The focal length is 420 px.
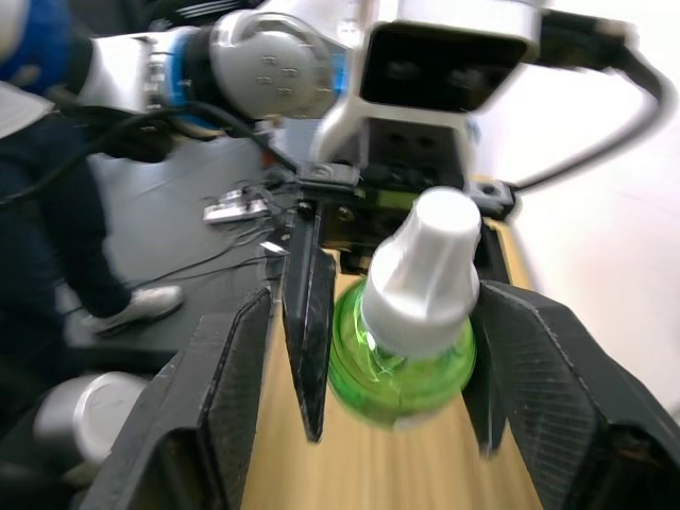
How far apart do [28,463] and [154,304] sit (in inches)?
30.95

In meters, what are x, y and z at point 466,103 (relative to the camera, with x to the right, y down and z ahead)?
(0.042, -0.050, 0.137)

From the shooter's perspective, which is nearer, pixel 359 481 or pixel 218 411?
pixel 218 411

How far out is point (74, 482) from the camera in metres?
0.35

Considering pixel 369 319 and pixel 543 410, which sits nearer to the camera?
pixel 543 410

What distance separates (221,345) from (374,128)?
10.2 cm

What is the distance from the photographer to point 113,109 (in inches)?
9.86

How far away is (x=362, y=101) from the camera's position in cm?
14.2

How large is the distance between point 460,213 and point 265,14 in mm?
187

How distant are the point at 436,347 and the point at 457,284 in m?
0.02

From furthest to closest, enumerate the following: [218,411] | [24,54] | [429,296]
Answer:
[24,54] → [429,296] → [218,411]

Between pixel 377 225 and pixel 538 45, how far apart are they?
75 mm

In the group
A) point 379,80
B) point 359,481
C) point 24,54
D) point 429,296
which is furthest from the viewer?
point 359,481

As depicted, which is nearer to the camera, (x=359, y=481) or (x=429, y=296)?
(x=429, y=296)

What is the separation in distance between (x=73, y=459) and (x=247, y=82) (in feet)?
1.09

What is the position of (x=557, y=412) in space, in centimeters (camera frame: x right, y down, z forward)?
(3.6, 2.6, 6.8)

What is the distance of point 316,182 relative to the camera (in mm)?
143

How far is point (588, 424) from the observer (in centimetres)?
6.1

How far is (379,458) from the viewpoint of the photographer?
0.37 m

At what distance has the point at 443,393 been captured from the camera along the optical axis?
107mm

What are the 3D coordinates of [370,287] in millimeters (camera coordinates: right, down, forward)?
(7, 8, 102)

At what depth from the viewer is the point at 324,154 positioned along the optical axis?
6.65 inches

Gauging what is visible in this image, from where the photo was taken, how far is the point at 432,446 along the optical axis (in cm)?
37.5
